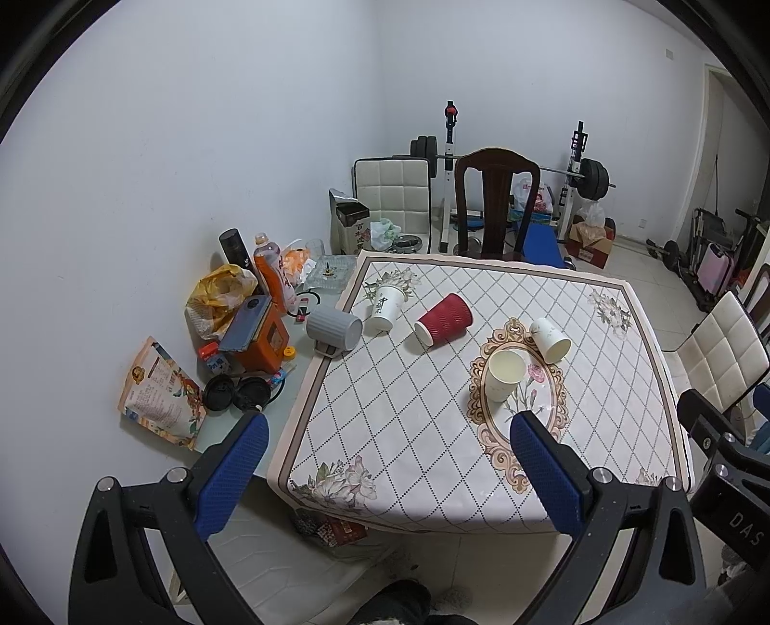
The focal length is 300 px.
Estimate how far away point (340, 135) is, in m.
1.21
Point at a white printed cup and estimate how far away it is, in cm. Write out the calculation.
Location: (389, 300)
Edges: (380, 330), (394, 286)
Apparent size = sqrt((394 - 380)^2 + (330 - 286)^2) = 46 px
Actual size: about 10.8 cm
Distance = focal length * actual size / apparent size = 300 * 10.8 / 46 = 70.4 cm
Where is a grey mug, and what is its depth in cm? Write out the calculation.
Location: (335, 331)
Edges: (306, 324), (358, 341)
Apparent size = sqrt((358 - 306)^2 + (341 - 324)^2) = 55 px
Actual size: about 12.0 cm
Distance = focal length * actual size / apparent size = 300 * 12.0 / 55 = 65.5 cm
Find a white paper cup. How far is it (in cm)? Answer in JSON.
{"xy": [506, 368], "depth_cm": 48.8}
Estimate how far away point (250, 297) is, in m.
0.62
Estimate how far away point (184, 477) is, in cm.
6.4
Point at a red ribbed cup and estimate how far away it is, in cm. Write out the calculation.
Location: (447, 319)
Edges: (421, 341), (467, 304)
Apparent size = sqrt((467 - 421)^2 + (341 - 304)^2) = 59 px
Actual size: about 12.5 cm
Distance = focal length * actual size / apparent size = 300 * 12.5 / 59 = 63.6 cm
